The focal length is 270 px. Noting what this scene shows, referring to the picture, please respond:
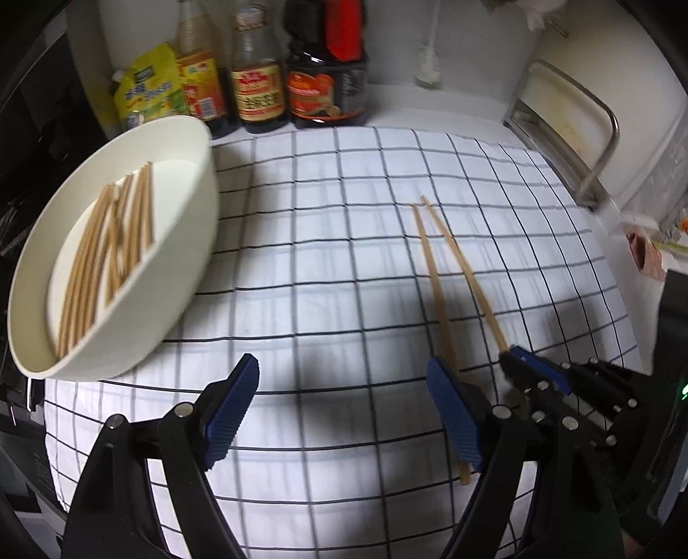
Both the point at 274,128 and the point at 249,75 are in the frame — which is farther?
the point at 274,128

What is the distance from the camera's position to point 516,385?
14.1cm

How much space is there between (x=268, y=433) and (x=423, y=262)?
17.2cm

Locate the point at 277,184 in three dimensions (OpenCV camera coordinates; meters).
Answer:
(-0.066, -0.105, 0.245)

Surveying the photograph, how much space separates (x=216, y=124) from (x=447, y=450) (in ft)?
1.417

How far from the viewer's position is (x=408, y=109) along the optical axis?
34.1cm

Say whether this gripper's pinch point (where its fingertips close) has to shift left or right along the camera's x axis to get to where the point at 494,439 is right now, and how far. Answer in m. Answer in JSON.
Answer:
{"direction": "right", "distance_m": 0.047}

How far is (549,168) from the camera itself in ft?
0.873

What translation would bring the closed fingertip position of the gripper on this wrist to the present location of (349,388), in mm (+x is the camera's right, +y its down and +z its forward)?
(4, 30, 33)

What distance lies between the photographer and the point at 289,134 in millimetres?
259

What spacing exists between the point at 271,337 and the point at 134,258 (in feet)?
0.472

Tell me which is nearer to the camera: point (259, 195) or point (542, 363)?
point (542, 363)

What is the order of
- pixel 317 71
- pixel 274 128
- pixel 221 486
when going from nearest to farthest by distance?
1. pixel 221 486
2. pixel 317 71
3. pixel 274 128

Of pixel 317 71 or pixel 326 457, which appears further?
pixel 317 71

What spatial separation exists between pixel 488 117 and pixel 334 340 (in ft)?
1.557

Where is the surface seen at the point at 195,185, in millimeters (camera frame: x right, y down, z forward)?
(-91, -63, 134)

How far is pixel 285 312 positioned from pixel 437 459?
0.150m

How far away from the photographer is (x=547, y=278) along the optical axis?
8.05 inches

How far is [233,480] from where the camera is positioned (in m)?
0.129

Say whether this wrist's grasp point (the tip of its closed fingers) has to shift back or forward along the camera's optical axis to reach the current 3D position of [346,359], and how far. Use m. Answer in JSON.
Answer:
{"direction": "forward", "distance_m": 0.042}

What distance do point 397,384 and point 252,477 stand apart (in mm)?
117

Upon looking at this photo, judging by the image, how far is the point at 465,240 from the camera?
0.220m

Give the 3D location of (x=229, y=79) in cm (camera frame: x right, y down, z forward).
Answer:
(-14.7, -27.0, 23.5)

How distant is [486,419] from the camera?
68mm

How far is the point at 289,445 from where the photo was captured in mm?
145

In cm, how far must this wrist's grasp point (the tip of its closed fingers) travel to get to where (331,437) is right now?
6.2

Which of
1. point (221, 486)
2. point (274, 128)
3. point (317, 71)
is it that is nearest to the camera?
point (221, 486)
